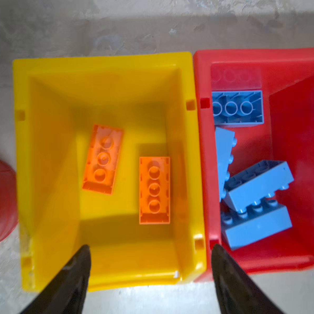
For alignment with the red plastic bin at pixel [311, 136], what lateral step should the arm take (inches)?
The left/right displacement of the red plastic bin at pixel [311, 136] relative to the tool tip is 5.6 in to the right.
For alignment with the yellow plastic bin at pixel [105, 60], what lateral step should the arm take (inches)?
The left/right displacement of the yellow plastic bin at pixel [105, 60] relative to the tool tip is 1.1 in to the left.
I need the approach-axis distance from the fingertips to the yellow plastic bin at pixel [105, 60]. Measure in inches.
The axial distance from the jaws to the yellow plastic bin at pixel [105, 60] is 2.8 in.
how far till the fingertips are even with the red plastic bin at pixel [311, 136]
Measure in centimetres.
Counting only the direction the gripper points, the red plastic bin at pixel [311, 136] is ahead of the jaw tips by 8.0 cm.
